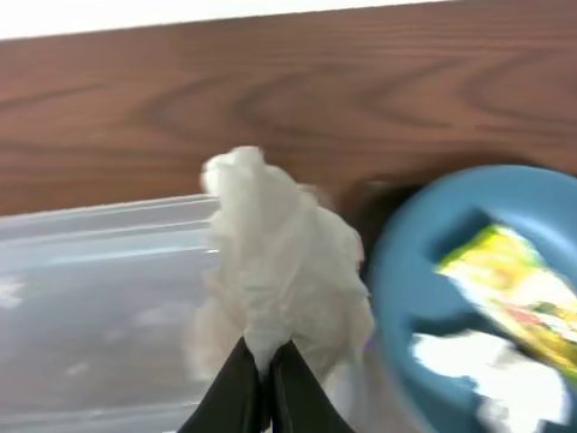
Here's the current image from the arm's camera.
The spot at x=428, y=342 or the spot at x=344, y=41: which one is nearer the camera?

The spot at x=428, y=342 is closest.

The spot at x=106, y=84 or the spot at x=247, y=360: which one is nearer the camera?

The spot at x=247, y=360 is closest.

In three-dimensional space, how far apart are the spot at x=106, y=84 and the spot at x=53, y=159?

roughly 9 cm

